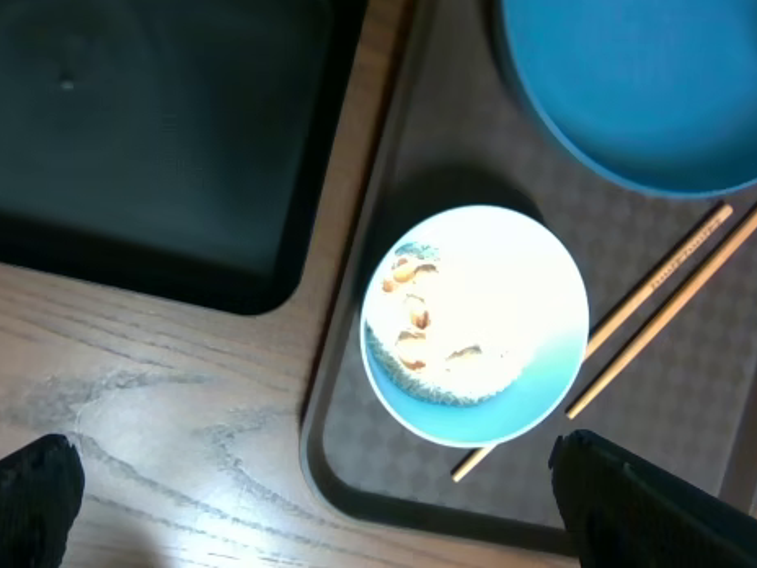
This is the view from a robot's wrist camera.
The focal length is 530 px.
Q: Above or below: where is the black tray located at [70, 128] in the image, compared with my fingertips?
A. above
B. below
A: A
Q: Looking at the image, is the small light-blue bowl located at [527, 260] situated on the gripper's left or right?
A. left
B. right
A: B
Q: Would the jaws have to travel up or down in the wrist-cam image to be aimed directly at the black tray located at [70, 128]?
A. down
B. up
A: B
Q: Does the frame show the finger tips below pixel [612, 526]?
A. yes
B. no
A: B
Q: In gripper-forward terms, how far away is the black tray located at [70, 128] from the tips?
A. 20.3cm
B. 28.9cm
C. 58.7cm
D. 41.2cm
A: A
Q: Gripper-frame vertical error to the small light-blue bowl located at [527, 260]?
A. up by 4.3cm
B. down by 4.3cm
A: B
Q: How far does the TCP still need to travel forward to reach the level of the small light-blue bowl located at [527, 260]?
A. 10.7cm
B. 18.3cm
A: B
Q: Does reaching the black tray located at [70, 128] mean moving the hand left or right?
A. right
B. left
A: B
